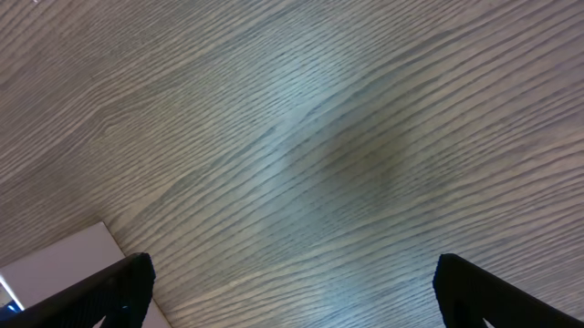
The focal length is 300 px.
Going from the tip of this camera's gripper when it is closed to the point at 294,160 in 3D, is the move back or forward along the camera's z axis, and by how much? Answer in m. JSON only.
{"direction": "forward", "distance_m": 0.185}

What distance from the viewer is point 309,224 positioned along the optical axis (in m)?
0.288

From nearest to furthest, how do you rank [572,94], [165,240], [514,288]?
[514,288], [572,94], [165,240]

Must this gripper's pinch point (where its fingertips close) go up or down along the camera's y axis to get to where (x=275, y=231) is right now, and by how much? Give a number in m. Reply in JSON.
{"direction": "down", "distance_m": 0.034}

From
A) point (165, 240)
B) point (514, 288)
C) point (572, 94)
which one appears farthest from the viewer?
point (165, 240)

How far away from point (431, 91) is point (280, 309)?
0.257m

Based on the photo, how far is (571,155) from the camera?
0.811 feet

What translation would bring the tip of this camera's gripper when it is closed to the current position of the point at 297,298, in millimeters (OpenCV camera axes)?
(9, 104, 207)

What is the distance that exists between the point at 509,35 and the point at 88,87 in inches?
15.30

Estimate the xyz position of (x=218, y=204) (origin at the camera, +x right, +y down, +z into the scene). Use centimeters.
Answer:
(-7.1, 4.2, 29.7)

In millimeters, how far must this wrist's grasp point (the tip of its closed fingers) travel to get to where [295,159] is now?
189

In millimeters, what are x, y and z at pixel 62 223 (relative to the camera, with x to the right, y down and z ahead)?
(-252, 68, 326)

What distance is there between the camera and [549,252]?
0.262m

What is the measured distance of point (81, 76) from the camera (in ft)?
0.969

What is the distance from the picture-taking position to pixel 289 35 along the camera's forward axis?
0.862 ft

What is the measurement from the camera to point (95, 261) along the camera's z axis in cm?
28.9

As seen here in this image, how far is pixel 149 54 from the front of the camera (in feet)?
0.927

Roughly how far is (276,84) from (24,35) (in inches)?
10.39

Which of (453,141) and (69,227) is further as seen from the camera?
(69,227)

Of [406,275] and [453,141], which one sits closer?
[453,141]

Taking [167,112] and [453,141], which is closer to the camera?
[453,141]

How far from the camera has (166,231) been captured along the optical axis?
31.0cm

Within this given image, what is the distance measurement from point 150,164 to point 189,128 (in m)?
0.057

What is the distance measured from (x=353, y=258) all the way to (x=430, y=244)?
72mm

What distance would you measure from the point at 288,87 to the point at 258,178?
0.091 meters

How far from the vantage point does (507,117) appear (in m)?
0.249

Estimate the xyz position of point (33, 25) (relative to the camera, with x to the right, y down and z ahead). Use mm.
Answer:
(-256, -137, 294)
